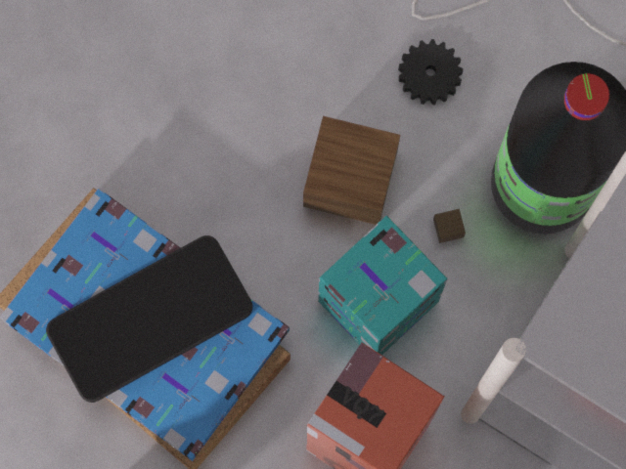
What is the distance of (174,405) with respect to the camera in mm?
1886

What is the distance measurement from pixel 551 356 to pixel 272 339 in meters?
0.395

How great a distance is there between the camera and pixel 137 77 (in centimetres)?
200.0

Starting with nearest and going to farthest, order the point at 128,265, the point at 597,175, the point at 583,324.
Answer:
1. the point at 583,324
2. the point at 597,175
3. the point at 128,265

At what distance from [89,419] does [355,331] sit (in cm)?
23.1

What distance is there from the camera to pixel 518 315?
196.5 centimetres

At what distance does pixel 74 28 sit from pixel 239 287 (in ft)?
0.923

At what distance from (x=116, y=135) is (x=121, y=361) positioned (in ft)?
0.697

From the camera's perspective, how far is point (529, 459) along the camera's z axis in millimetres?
1944

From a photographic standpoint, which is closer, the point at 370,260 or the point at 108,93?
the point at 370,260

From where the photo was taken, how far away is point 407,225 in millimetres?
1978

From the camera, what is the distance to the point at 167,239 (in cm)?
190.9

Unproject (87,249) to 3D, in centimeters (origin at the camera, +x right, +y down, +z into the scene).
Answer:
(-18.0, 1.2, 190.8)

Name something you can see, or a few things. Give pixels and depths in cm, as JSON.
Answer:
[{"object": "box", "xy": [372, 414], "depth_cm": 172.8}, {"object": "block", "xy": [449, 226], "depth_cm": 195.7}]

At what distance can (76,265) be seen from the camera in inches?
75.02

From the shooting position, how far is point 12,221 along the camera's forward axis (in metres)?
1.977

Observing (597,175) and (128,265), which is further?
(128,265)

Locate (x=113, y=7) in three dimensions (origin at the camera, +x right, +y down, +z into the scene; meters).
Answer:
(-0.168, -0.192, 2.010)
